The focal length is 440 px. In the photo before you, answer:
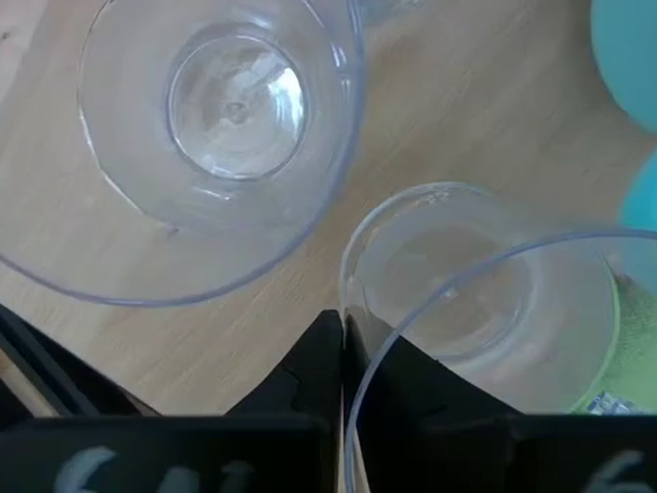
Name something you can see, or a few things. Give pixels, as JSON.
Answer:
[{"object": "clear glass", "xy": [501, 301]}]

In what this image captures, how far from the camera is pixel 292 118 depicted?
154mm

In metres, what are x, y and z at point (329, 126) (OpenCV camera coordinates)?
(0.000, -0.041, 0.152)

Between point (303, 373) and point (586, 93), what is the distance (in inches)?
5.05

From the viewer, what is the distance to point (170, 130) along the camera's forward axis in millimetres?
157

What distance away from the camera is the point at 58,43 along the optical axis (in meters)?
0.143

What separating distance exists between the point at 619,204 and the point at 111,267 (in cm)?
17.8

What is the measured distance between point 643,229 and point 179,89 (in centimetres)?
15.1

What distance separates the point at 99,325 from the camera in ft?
0.553

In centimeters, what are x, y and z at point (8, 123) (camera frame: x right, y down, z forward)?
(-11.4, -4.4, 15.0)

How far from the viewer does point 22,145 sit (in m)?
0.152

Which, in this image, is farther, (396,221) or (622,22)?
(396,221)

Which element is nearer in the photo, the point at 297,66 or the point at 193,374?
the point at 297,66

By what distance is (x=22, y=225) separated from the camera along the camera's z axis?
6.29 inches

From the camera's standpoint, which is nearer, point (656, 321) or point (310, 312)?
point (310, 312)

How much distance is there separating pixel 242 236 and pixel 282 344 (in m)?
0.044

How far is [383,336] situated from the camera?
0.291 ft

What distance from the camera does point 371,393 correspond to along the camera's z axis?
79mm
